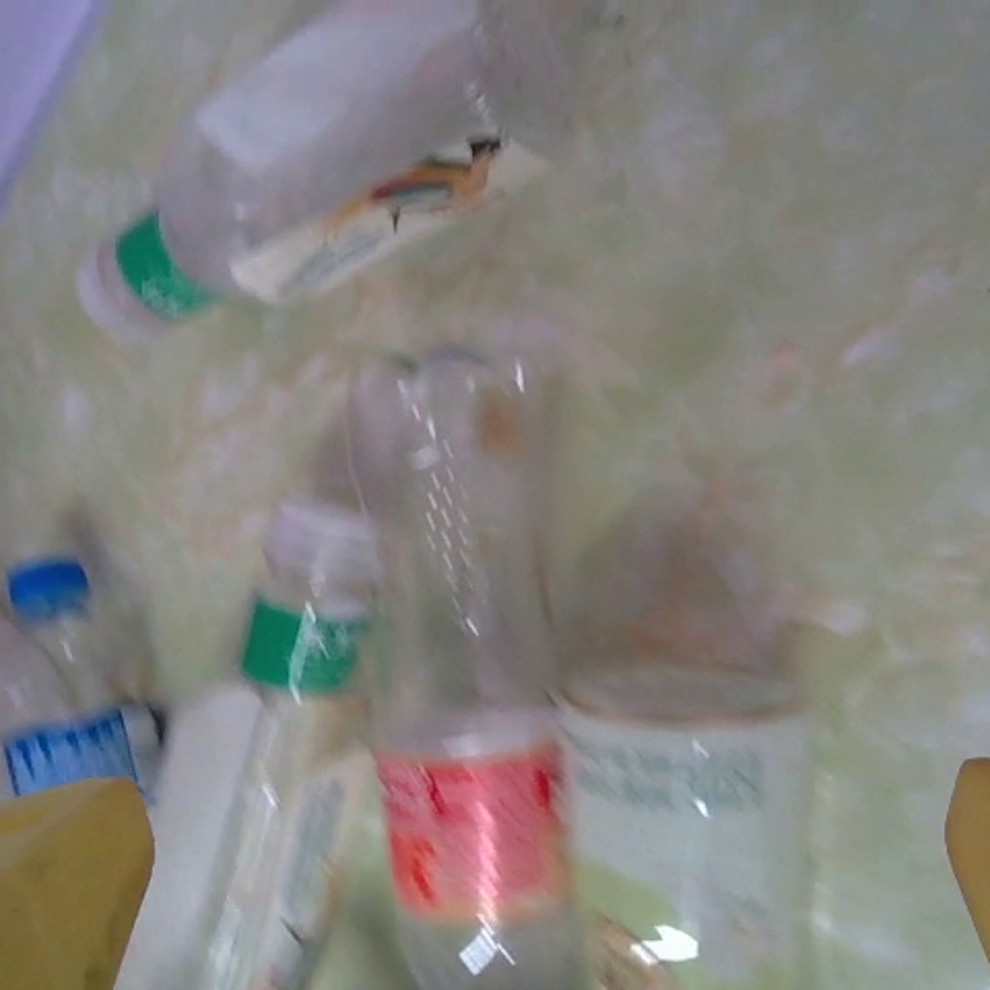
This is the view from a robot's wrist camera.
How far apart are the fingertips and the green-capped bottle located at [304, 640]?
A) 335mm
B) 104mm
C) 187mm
C)
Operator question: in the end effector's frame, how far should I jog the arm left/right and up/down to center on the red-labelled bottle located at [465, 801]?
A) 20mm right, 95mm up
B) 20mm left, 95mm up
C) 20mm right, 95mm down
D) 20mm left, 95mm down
D)
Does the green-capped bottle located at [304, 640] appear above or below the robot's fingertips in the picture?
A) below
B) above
B)
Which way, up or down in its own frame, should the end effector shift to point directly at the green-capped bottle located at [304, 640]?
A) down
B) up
A)
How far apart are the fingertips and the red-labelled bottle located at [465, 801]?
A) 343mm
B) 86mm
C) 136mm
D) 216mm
C)
